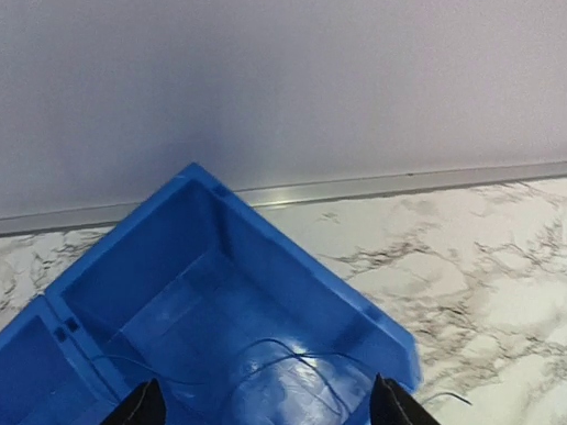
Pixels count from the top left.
What's the z-distance of pixel [504, 175] from the camera, in mm? Number only.
Answer: 422
How far is pixel [334, 396] from me, looking through this camera, in mm? Number only.
Answer: 291
what is distance of pixel [466, 295] to the camera
(Unit: mm) Number only.
Answer: 341
distance pixel [556, 269] and pixel [256, 130]
(Unit: mm) Number only.
Answer: 377
